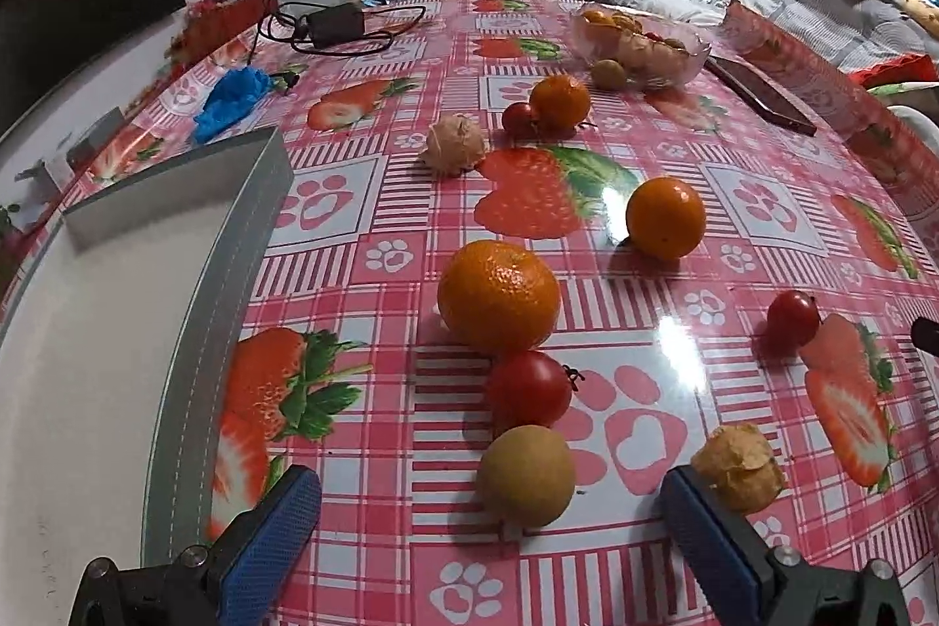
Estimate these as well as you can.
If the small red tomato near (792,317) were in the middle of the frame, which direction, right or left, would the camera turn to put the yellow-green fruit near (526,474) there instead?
left
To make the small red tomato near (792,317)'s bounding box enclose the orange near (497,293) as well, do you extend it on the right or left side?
left
